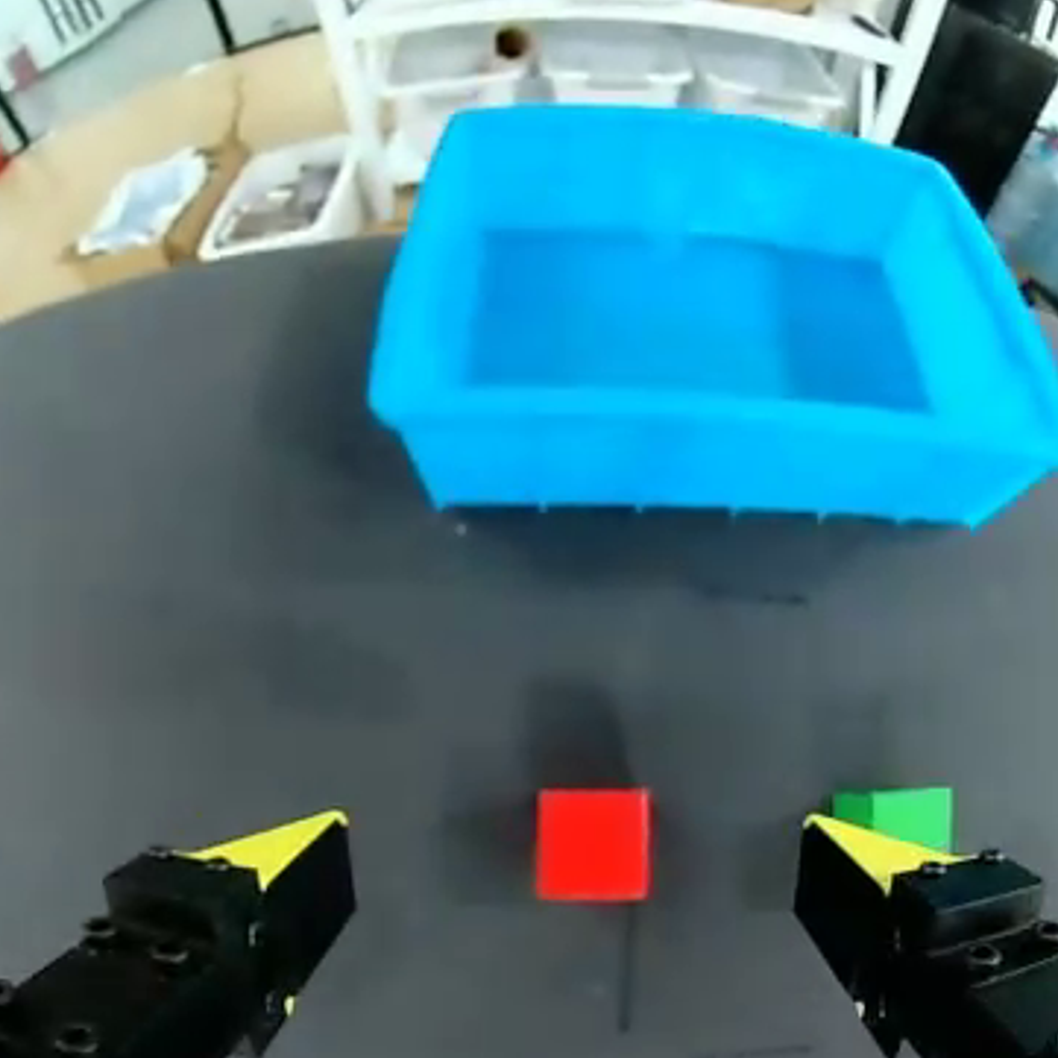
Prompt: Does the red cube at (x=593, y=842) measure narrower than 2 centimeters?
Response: No.

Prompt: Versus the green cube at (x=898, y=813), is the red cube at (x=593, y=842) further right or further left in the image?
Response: left

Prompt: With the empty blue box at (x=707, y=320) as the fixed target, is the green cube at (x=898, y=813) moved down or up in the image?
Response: up

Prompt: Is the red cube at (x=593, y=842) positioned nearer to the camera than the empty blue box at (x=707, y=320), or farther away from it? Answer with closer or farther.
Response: closer

